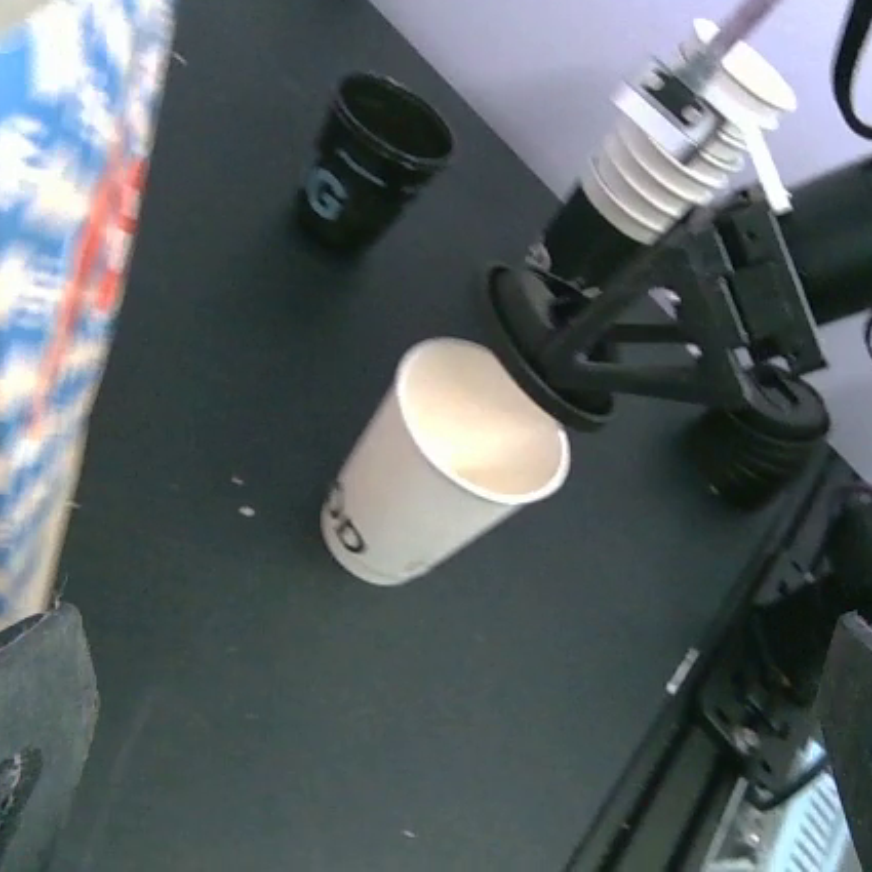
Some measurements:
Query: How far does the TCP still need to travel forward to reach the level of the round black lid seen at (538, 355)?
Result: 228 mm
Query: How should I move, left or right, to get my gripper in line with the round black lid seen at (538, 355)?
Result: right
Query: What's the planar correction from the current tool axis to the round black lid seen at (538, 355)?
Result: right 30 mm, down 59 mm
